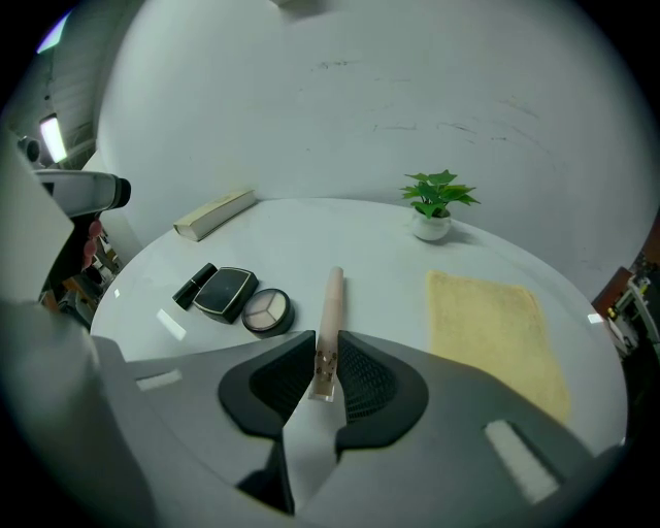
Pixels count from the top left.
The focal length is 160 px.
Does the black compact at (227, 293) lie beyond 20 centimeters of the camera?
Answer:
No.
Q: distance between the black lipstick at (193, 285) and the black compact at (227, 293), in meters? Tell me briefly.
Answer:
distance from the black lipstick at (193, 285) to the black compact at (227, 293) is roughly 0.073 meters
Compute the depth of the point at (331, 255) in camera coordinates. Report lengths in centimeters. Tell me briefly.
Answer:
The point at (331, 255) appears at a camera distance of 21.7 centimeters.
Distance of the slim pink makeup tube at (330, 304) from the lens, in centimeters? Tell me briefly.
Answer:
The distance from the camera to the slim pink makeup tube at (330, 304) is 13.2 centimeters.
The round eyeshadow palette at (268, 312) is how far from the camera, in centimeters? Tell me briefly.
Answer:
The z-distance from the camera to the round eyeshadow palette at (268, 312) is 13.6 centimeters.
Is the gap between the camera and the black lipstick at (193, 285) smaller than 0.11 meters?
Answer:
No.
